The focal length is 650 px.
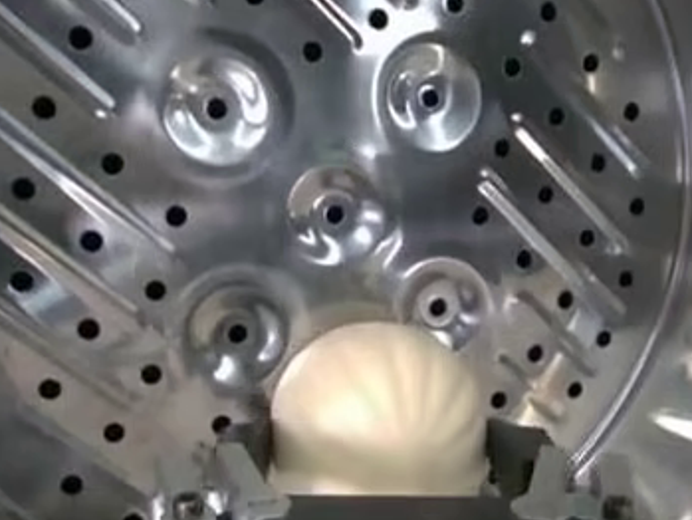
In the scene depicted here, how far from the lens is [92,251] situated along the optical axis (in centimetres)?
20.3

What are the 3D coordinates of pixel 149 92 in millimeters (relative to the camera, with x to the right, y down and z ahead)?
(-60, -51, 200)

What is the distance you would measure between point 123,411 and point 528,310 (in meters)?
0.15

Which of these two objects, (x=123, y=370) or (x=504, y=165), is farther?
(x=504, y=165)

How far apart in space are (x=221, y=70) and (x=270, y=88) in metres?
0.02

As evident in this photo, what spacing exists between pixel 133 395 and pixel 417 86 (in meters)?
0.14

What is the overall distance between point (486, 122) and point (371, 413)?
0.11m

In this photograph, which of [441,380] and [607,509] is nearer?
[607,509]

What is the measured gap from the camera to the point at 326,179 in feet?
0.71

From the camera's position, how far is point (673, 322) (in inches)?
9.76

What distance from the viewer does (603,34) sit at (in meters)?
0.23

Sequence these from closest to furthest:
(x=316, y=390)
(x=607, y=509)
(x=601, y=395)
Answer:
(x=607, y=509)
(x=316, y=390)
(x=601, y=395)

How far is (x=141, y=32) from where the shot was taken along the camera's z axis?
19.8 centimetres

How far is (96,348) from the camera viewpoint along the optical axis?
20.6cm

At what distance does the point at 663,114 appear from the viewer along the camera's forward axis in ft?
0.80

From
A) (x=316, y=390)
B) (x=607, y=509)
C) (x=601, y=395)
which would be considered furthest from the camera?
(x=601, y=395)

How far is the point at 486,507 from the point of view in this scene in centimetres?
15.9

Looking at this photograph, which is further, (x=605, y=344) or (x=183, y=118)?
(x=605, y=344)

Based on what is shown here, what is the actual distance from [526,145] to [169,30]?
0.416ft

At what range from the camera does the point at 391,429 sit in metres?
0.21

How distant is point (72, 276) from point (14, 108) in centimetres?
5.2

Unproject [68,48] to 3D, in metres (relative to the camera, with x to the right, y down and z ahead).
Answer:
(-0.082, -0.062, 0.193)

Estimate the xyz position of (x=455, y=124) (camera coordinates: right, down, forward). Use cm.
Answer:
(3.8, -4.7, 22.6)
